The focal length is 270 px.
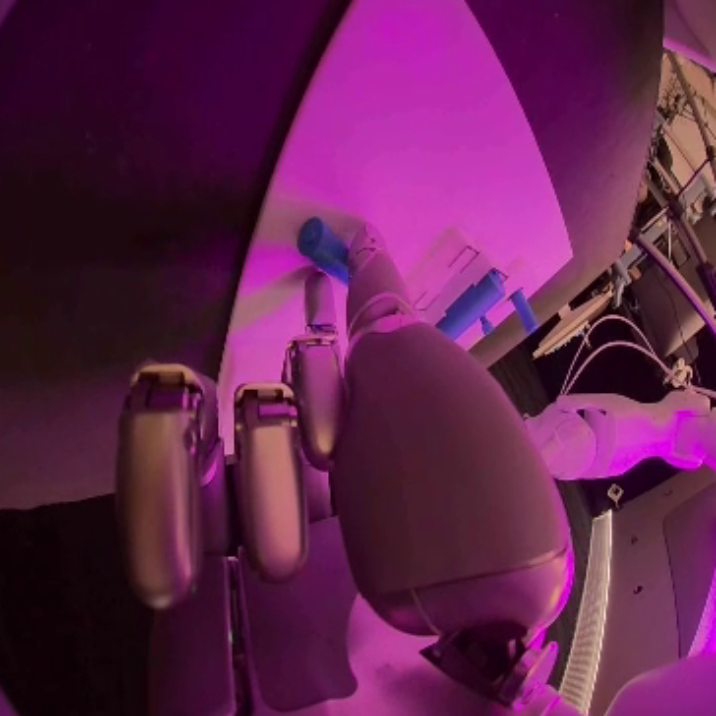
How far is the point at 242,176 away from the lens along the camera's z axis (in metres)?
0.084

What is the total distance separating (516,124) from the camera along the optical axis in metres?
0.102

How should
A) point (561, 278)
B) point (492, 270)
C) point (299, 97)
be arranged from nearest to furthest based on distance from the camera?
1. point (299, 97)
2. point (492, 270)
3. point (561, 278)

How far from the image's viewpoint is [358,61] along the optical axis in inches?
2.54

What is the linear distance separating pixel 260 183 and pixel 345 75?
4.5cm

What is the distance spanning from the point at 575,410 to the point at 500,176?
1.236 ft

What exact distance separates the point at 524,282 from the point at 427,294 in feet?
0.554

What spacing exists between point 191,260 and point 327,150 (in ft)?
0.225

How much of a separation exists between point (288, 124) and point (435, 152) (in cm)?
6.6

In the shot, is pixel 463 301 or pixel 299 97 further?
pixel 463 301

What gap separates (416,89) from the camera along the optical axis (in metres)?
0.077

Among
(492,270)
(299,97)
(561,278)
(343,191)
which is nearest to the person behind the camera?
(299,97)

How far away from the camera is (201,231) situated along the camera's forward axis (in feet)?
0.304

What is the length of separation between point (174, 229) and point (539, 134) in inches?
7.57

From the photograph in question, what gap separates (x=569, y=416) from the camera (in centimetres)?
33.8

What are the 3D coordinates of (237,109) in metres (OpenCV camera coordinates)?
(-0.039, -0.063, 0.065)

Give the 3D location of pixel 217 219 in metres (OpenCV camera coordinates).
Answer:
(-0.057, -0.044, 0.092)

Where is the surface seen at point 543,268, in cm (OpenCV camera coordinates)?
(23.4, -9.1, 27.6)

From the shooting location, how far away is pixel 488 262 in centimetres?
16.6

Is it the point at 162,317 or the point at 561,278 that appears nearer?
the point at 162,317

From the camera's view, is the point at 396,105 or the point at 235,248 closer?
the point at 396,105

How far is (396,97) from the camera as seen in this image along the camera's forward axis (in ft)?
0.256

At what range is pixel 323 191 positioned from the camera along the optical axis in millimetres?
100
